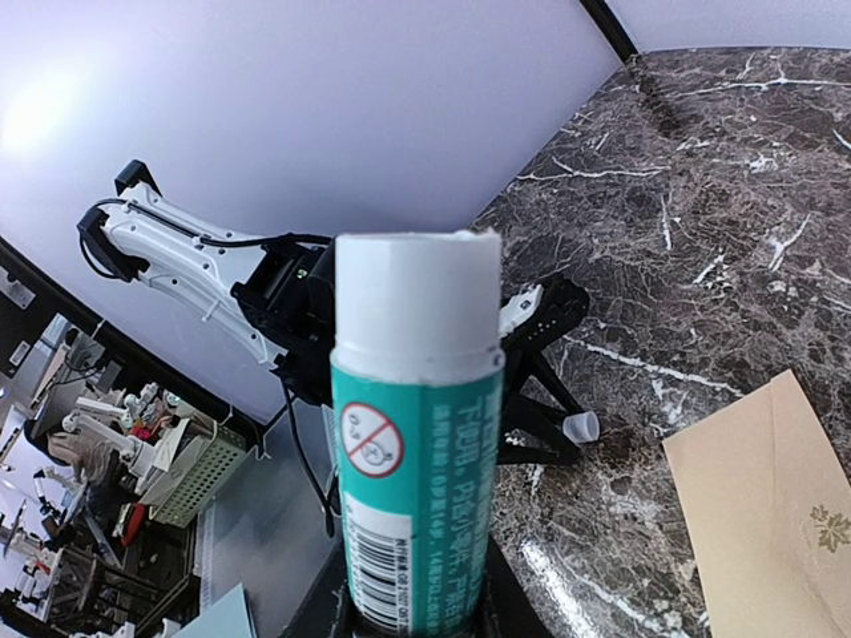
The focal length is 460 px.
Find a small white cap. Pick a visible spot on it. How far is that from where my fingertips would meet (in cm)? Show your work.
Where the fingertips would meet: at (414, 551), depth ≈ 9.4 cm
Small white cap: at (418, 295), depth ≈ 5.0 cm
Forward = object depth - fingertip depth = 5.0 - 9.4 = -4.4 cm
Right of the fingertips ≈ 0.0 cm
Down from the fingertips ≈ -5.5 cm
Distance = sqrt(forward^2 + right^2 + down^2) = sqrt((-4.4)^2 + 0.0^2 + (-5.5)^2) = 7.0 cm
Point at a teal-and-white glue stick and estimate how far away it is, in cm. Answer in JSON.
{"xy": [418, 359], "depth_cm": 5.1}
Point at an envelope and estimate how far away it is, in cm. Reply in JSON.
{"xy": [763, 491], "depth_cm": 21.1}
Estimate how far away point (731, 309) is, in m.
0.304
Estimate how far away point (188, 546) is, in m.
0.758
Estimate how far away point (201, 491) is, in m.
0.793
